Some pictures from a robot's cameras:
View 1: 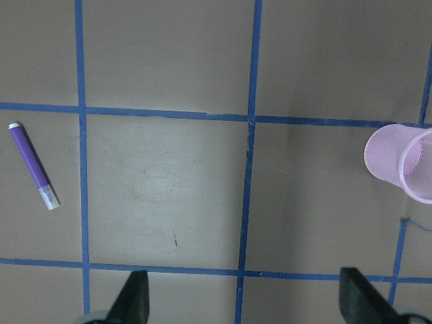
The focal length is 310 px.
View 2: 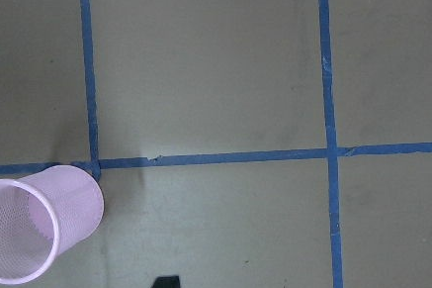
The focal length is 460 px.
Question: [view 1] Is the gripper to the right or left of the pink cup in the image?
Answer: left

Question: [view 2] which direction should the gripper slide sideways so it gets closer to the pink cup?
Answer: left

